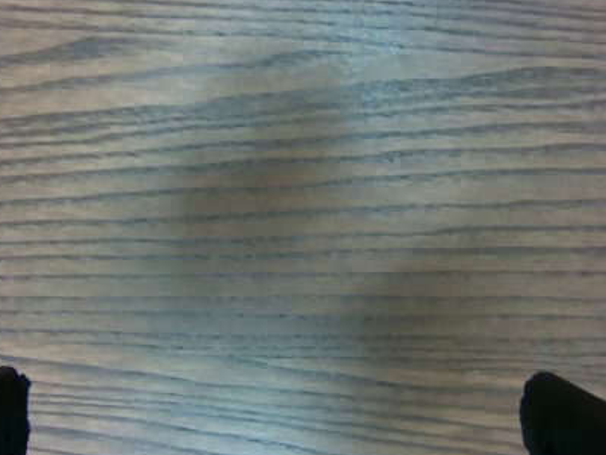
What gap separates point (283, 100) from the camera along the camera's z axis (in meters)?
0.175

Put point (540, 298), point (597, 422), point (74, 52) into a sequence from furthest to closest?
point (540, 298) → point (74, 52) → point (597, 422)

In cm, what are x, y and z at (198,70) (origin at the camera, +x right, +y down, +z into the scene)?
(-3.7, -5.6, 17.2)

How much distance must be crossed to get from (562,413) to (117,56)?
0.551 feet

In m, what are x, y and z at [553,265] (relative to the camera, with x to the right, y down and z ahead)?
(0.095, 0.014, 0.189)

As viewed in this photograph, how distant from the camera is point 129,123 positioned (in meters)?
0.176

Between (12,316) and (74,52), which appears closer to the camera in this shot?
(74,52)

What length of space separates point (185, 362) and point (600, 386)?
0.548 feet

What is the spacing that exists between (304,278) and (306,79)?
74mm

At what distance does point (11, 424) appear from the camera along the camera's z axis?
89mm

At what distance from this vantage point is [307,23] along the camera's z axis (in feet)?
0.555

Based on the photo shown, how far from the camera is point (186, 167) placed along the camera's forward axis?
18.0 centimetres

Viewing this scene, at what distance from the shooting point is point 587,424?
3.05 inches

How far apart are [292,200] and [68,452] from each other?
0.474 ft

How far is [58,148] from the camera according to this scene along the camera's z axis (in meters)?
0.178

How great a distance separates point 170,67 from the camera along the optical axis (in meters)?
0.172

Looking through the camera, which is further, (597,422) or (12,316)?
(12,316)

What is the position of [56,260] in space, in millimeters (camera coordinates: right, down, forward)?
(-96, 13, 187)

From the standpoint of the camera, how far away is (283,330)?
0.194 metres

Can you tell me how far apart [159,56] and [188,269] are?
0.260 feet

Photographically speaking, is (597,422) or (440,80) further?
(440,80)

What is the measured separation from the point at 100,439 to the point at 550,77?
226 mm

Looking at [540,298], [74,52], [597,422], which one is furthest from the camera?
[540,298]
